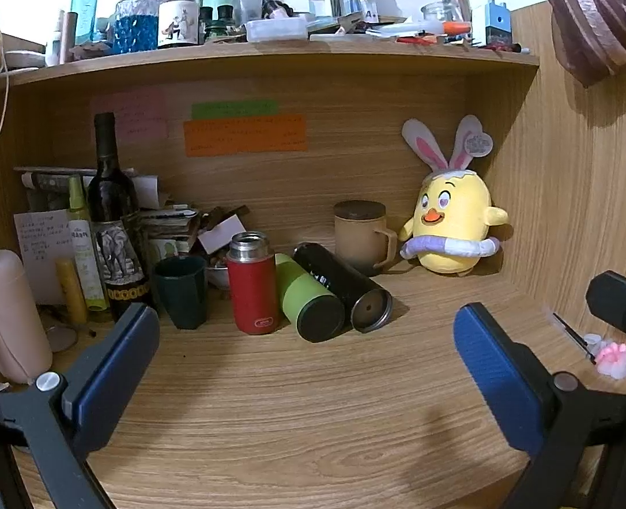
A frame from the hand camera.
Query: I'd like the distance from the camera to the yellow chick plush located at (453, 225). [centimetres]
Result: Around 53.3 cm
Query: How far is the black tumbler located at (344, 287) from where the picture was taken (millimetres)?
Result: Around 465 mm
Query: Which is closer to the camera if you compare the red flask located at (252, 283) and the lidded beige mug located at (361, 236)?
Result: The red flask
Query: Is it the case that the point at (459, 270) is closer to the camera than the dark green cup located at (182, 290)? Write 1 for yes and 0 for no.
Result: 0
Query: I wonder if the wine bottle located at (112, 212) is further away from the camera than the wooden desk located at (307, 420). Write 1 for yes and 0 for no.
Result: 1
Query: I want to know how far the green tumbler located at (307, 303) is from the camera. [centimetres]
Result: Around 42.0 cm
